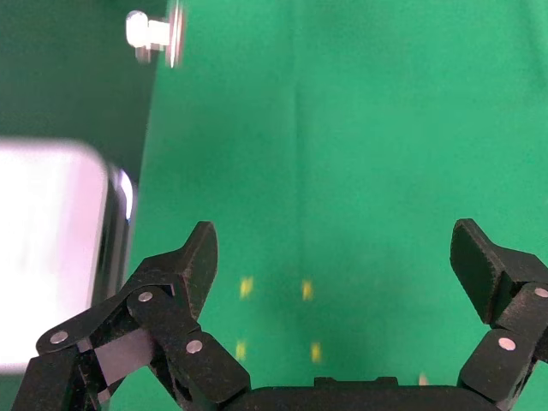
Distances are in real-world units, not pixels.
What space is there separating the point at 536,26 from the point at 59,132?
0.63 meters

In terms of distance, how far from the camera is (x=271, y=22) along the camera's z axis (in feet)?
1.55

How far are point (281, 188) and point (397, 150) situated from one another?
0.476 feet

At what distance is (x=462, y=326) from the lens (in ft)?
1.23

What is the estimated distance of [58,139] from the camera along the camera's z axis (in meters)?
0.49

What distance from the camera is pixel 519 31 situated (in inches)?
18.05

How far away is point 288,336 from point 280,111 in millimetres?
259

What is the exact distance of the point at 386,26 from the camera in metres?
0.47

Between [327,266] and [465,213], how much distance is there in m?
0.17

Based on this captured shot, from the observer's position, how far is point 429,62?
454mm

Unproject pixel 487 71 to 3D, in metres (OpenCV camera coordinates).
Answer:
(0.269, -0.169, 0.446)

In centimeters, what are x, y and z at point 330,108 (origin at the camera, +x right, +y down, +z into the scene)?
(7.0, -11.8, 45.0)

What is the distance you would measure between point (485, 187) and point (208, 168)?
1.066 ft

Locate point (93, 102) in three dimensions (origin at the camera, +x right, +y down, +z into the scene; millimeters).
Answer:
(-226, -130, 496)

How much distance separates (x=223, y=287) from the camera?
1.356 ft

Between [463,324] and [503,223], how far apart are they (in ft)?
0.41

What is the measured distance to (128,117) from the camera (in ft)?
1.59

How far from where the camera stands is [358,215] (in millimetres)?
418
